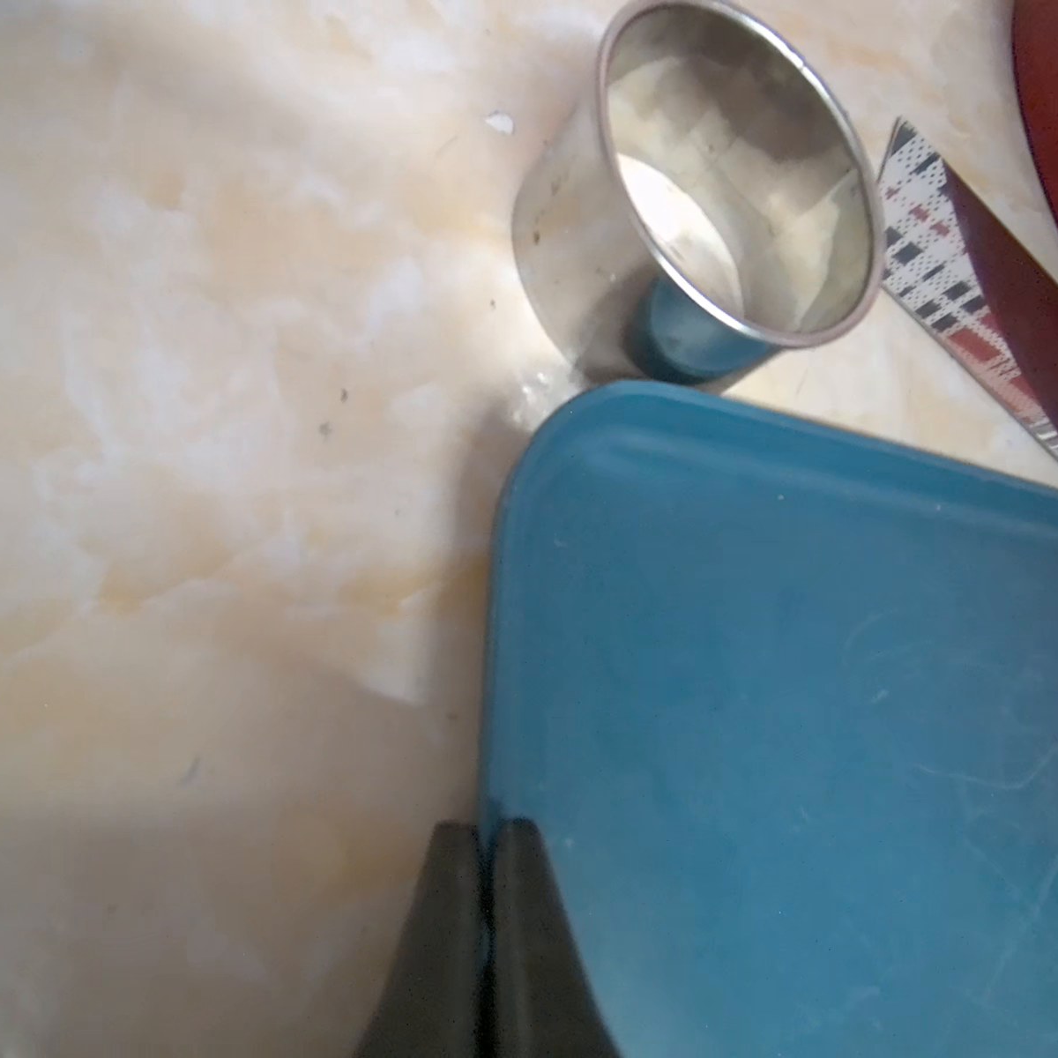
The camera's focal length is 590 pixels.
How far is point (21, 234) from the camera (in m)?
0.097
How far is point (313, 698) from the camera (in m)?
0.099
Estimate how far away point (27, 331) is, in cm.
9.4
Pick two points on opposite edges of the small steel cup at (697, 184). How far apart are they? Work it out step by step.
Actual size ≈ 7.7 cm
Opposite edges: (516, 257), (849, 124)
Apparent size = √((849 - 516)² + (257 - 124)²) = 359 px
